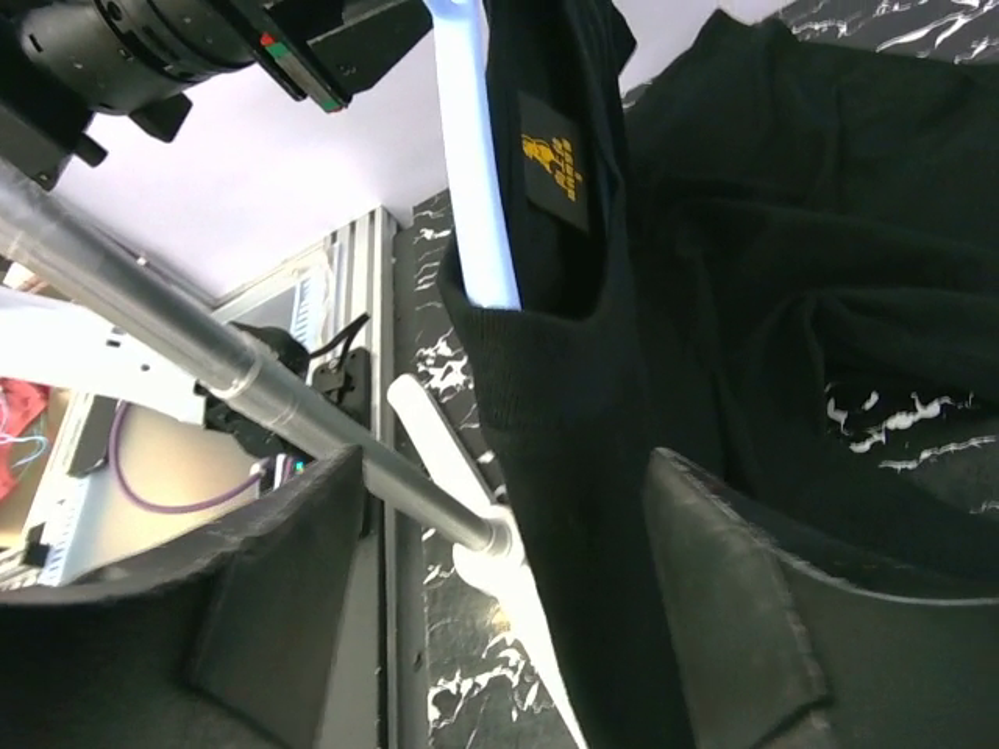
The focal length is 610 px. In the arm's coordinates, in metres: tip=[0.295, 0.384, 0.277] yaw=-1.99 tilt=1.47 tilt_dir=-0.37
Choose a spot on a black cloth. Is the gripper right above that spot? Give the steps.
Black cloth: pixel (806, 234)
Going straight down, the gripper lands at: (502, 463)
Offset right in the picture ~ 0.116 m
Offset up in the picture ~ 0.246 m
Picture right, in the arm's axes = (cos(yaw), sin(yaw)) = (cos(-1.99), sin(-1.99)) = (-0.407, -0.913)
Picture up, in the arm's axes = (-sin(yaw), cos(yaw)) = (0.913, -0.407)
Move = offset right * picture right + offset up * picture up = 0.116 * (-0.407, -0.913) + 0.246 * (0.913, -0.407) = (0.177, -0.206) m
New position = tip + move = (0.295, 0.384) + (0.177, -0.206) = (0.472, 0.178) m
Length of the move = sqrt(0.177**2 + (-0.206)**2) = 0.272 m
Lined up (within 0.02 m)? 0.272 >= 0.02, so no
